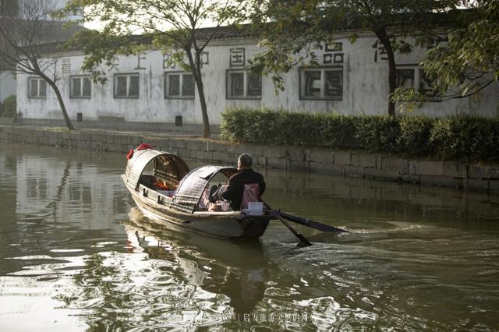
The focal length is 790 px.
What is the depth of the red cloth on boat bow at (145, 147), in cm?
1671.9
